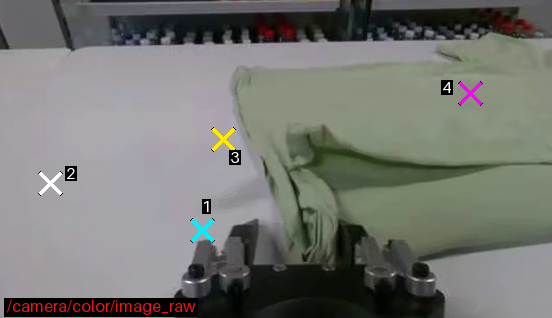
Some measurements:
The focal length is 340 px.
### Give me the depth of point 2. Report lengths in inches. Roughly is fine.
~12 inches.

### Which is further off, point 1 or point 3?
Point 3.

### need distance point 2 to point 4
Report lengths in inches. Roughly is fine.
~19 inches.

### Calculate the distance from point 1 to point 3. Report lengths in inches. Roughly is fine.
~5 inches.

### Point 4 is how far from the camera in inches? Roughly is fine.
~17 inches.

